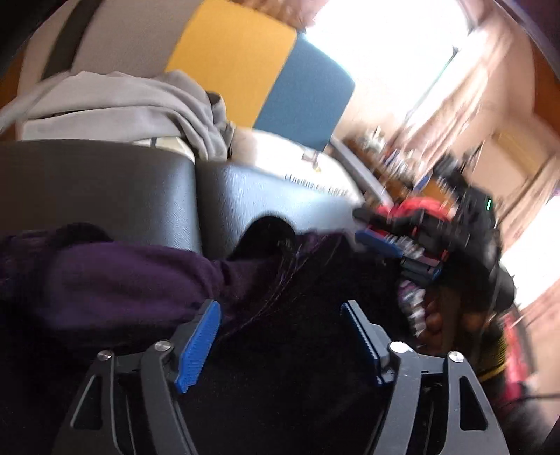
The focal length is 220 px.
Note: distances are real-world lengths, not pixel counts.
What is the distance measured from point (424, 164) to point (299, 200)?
1547 mm

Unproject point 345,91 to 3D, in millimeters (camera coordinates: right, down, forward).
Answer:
(301, -688, 758)

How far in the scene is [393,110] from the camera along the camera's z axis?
1192 mm

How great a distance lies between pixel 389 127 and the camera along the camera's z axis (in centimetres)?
128.9

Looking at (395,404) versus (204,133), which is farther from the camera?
(204,133)

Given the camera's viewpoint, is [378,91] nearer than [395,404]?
No

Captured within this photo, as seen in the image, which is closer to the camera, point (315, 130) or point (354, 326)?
point (354, 326)

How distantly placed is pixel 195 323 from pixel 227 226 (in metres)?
0.138

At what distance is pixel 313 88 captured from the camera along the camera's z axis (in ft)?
2.287

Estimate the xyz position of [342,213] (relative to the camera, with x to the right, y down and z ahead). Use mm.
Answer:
(114, -55, 377)

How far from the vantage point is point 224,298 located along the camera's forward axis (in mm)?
142

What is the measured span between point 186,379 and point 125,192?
0.190m

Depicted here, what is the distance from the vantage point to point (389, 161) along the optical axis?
1.170m

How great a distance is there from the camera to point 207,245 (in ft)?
0.618

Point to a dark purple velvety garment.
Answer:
(123,280)

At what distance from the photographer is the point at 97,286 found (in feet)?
0.307

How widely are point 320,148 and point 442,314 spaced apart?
3.002 ft

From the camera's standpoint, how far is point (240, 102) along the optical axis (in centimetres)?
63.4
